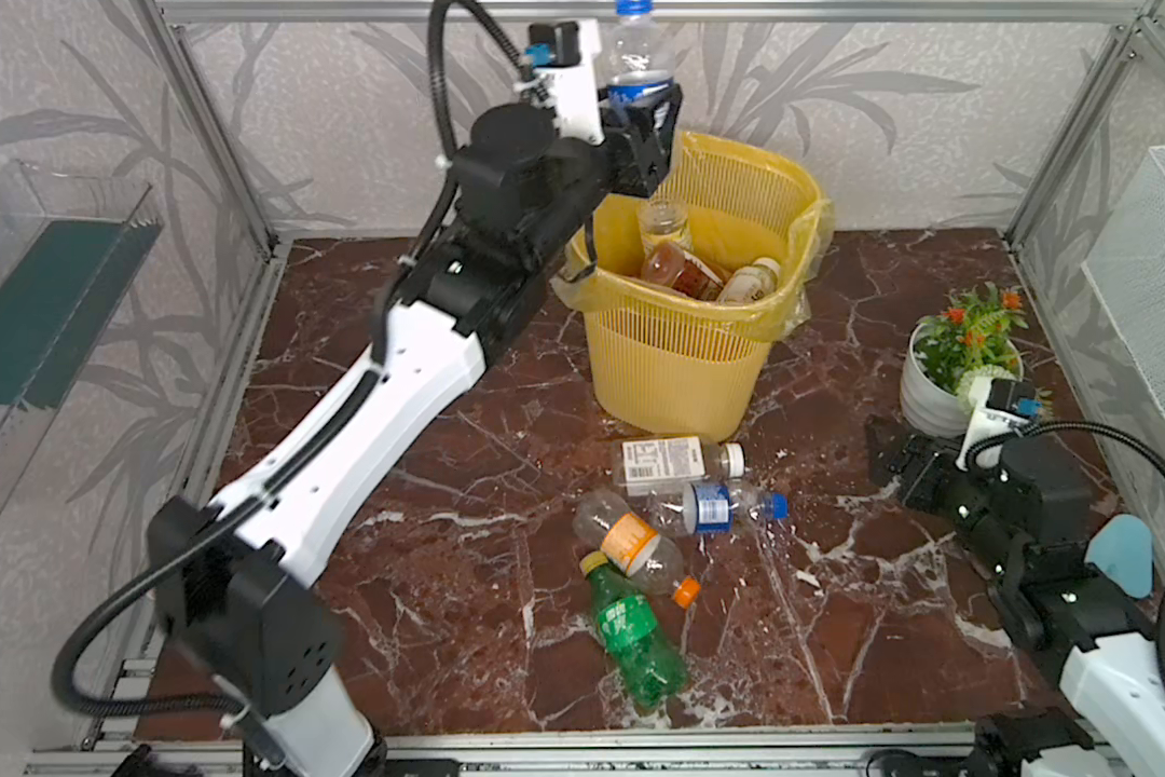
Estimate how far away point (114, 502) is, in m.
0.917
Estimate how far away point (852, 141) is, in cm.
114.9
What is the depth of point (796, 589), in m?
0.886
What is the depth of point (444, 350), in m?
0.512
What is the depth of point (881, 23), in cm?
101.6
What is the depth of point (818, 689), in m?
0.820
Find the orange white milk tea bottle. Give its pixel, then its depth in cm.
(751, 284), 93.1 cm
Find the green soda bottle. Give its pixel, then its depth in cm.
(656, 677), 77.3 cm
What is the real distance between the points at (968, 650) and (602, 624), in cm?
39.0
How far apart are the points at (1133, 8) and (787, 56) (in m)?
0.409
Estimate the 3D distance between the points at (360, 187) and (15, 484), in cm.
67.9
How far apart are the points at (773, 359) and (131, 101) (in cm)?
87.2
